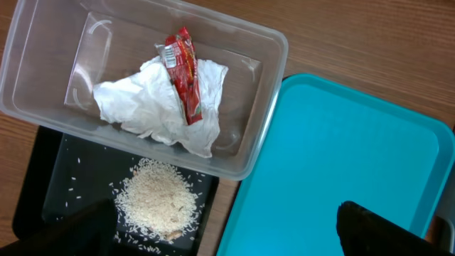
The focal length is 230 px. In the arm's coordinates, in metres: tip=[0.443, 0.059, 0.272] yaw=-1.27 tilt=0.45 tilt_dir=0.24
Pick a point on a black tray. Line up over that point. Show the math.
Black tray: at (68, 156)
Where the gripper would land: (222, 147)
Error right in the picture ≈ -0.245 m
Error up in the picture ≈ -0.017 m
Picture right, in the arm's axes = (cos(yaw), sin(yaw)) = (cos(-1.27), sin(-1.27)) = (0.296, -0.955)
Picture up, in the arm's axes = (-sin(yaw), cos(yaw)) = (0.955, 0.296)
Move = error right × picture right + error up × picture up = -0.245 × (0.296, -0.955) + (-0.017) × (0.955, 0.296) = (-0.089, 0.229) m
Target = tip + move = (0.443, 0.059) + (-0.089, 0.229) = (0.354, 0.288) m
Length of the move = √((-0.089)² + 0.229²) = 0.246 m
Lined up before moving (within 0.02 m)? 0.246 ≥ 0.02, so no
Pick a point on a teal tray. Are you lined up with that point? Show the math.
Teal tray: at (356, 149)
Where the gripper would land: (222, 147)
Error right in the picture ≈ 0.218 m
Error up in the picture ≈ 0.000 m
Picture right, in the arm's axes = (cos(yaw), sin(yaw)) = (cos(-1.27), sin(-1.27)) = (0.296, -0.955)
Picture up, in the arm's axes = (-sin(yaw), cos(yaw)) = (0.955, 0.296)
Move = error right × picture right + error up × picture up = 0.218 × (0.296, -0.955) + 0.000 × (0.955, 0.296) = (0.065, -0.208) m
Target = tip + move = (0.443, 0.059) + (0.065, -0.208) = (0.508, -0.149) m
Length of the move = √(0.065² + (-0.208)²) = 0.218 m
Lined up (within 0.02 m)? 0.218 ≥ 0.02, so no
